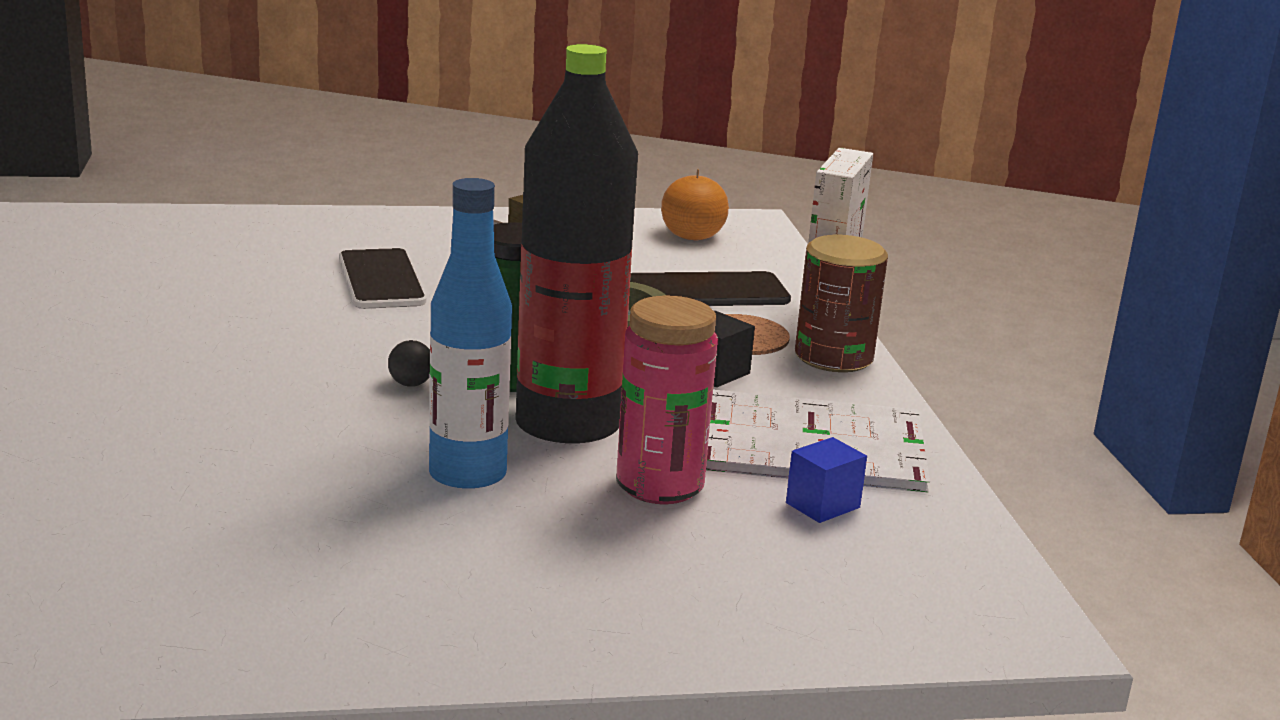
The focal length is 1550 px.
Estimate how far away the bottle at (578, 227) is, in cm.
123.4
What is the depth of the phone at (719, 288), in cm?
159.8
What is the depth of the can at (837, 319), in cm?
141.4
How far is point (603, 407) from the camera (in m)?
1.25
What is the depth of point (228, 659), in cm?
95.6
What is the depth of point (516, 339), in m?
1.31
